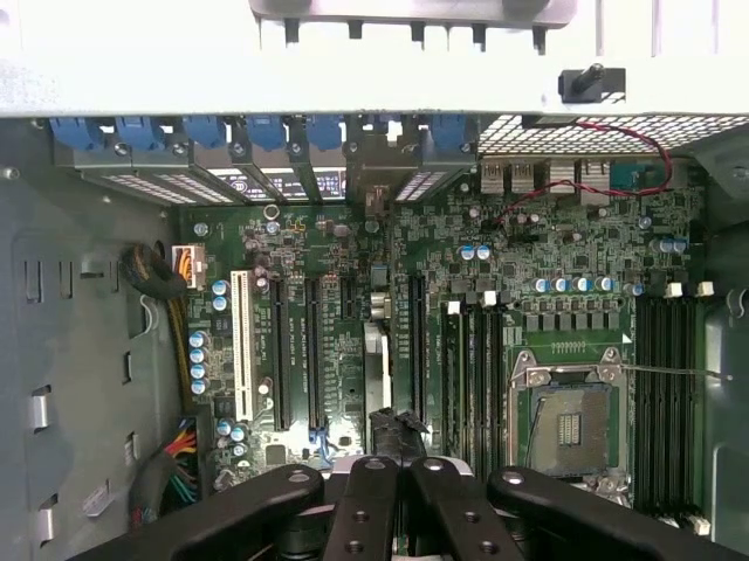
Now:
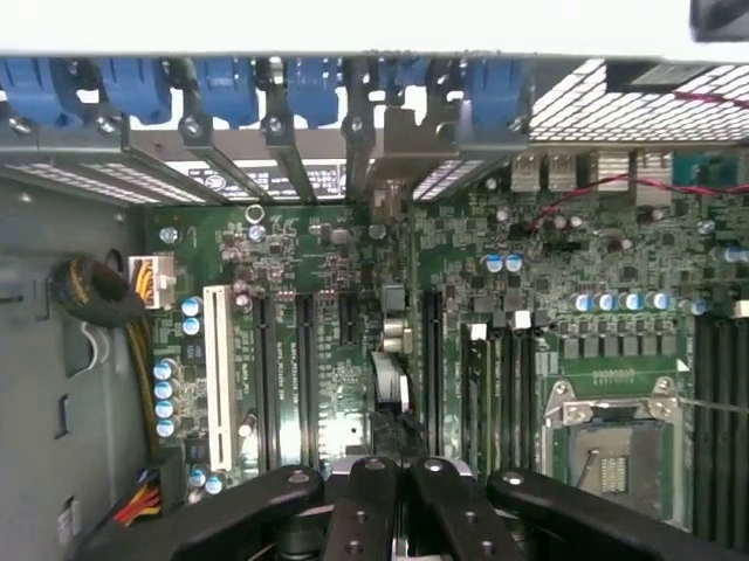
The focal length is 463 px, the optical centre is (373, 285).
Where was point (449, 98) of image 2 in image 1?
[420, 128]
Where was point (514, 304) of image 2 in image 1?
[484, 286]
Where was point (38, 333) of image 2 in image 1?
[112, 302]
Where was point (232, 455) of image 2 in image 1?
[253, 409]
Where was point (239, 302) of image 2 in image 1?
[259, 283]
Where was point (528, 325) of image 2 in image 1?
[494, 302]
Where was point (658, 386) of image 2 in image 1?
[606, 355]
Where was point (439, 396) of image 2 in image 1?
[423, 363]
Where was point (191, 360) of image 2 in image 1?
[219, 332]
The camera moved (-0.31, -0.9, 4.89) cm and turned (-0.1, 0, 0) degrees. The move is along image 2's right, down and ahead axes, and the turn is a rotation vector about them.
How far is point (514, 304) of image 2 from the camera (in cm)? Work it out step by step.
Match in image 1: (484, 286)
Lens distortion: small
Without the rotation = (484, 286) rotated by (0.1, 0, 0) degrees = (484, 285)
Disparity in x = 484 - 514 = -30 px
Pixels from centre = 484 - 373 = 111 px
Depth = (focal length * move right - pixels from centre * move ahead) / disparity = (463 * (-0.31) - 111 * 4.89) / (-30) = (-143.53 - 542.79) / (-30) = -686.32 / (-30) = 22.9 cm
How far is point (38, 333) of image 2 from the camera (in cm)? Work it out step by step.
Match in image 1: (112, 302)
Lens distortion: small
Without the rotation = (112, 302) rotated by (0.1, 0, 0) degrees = (112, 301)
Disparity in x = 112 - 38 = 74 px
Pixels from centre = 112 - 373 = -261 px
Depth = (focal length * move right - pixels from centre * move ahead) / disparity = (463 * (-0.31) - (-261) * 4.89) / 74 = (-143.53 - (-1276.29)) / 74 = 1132.76 / 74 = 15.3 cm
